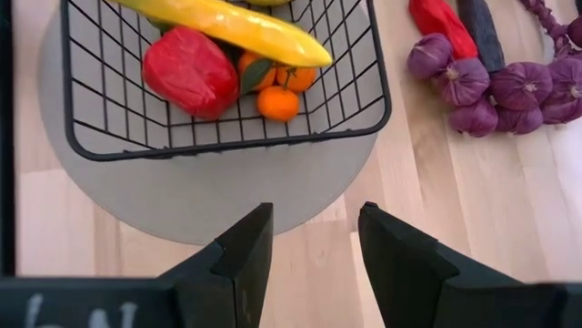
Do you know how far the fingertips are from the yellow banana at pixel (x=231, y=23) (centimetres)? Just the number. 21.3
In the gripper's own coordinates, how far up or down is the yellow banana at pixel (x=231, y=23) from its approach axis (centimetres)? 8.0 up
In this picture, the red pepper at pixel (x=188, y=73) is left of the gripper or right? left
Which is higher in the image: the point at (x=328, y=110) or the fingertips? the point at (x=328, y=110)
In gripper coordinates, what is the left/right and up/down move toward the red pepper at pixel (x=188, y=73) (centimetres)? 9.8 left, 3.9 up
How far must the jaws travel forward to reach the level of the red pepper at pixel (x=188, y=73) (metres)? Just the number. 0.168
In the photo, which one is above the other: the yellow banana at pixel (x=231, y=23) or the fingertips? the yellow banana at pixel (x=231, y=23)
